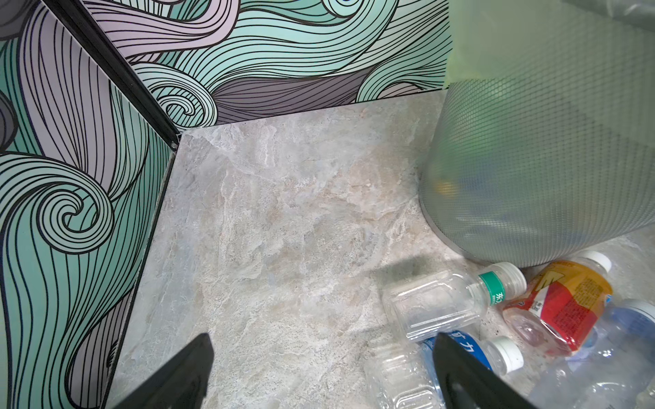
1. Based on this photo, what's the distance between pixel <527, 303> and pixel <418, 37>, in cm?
45.4 cm
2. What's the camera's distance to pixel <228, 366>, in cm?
Somewhere near 29.3 cm.
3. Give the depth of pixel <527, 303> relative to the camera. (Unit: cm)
About 25.3 cm from the camera.
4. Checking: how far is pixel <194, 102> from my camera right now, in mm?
It's roughly 494 mm from the lens.
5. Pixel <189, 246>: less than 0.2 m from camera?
nope
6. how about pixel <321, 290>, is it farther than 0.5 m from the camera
nope
